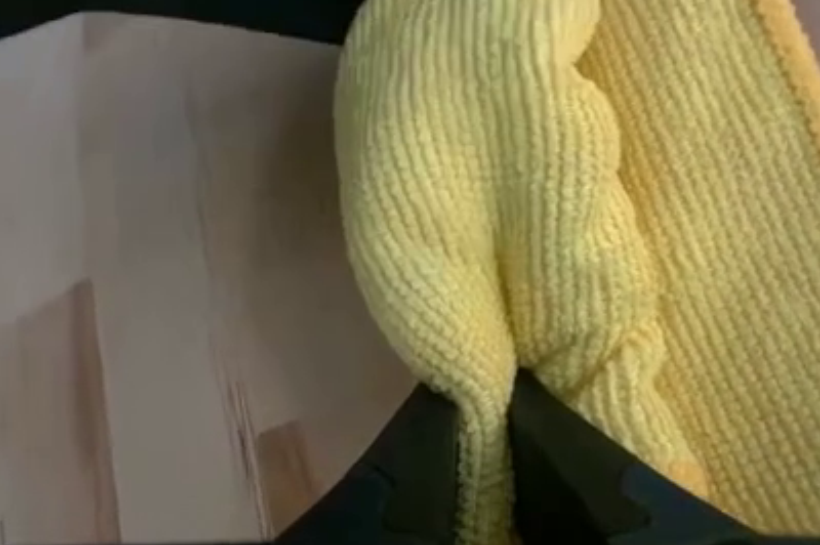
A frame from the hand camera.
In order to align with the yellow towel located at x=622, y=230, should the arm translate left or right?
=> Right.
